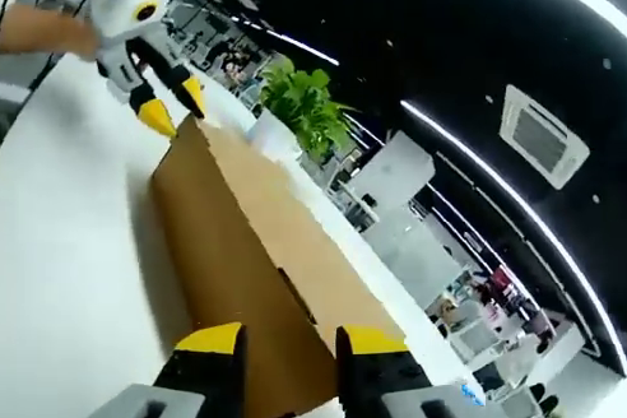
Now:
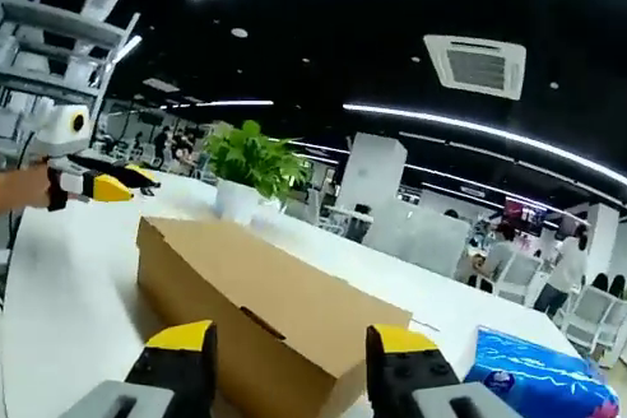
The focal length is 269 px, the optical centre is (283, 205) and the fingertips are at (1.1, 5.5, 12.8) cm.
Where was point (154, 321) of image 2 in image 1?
[156, 228]
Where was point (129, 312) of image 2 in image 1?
[131, 207]
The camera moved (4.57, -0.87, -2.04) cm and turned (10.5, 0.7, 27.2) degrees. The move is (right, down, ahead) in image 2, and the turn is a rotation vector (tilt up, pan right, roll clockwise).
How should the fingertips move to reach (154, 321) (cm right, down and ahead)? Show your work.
In image 1: (156, 228)
Lens distortion: too large to triangulate
Depth by eye ~ 24.9 cm
Right of the camera ~ -14.0 cm
Down from the camera ~ 12.7 cm
From the fingertips = (right, down, depth) - fingertips = (-14.0, 12.7, 24.9) - (1.1, 5.5, 12.8) = (-15.1, 7.2, 12.1) cm
Between the fingers? no
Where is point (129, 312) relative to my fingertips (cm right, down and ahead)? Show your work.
In image 1: (131, 207)
Lens distortion: too large to triangulate
Depth by eye ~ 24.4 cm
Right of the camera ~ -17.0 cm
Down from the camera ~ 11.8 cm
From the fingertips = (right, down, depth) - fingertips = (-17.0, 11.8, 24.4) - (1.1, 5.5, 12.8) = (-18.1, 6.3, 11.6) cm
Between the fingers? no
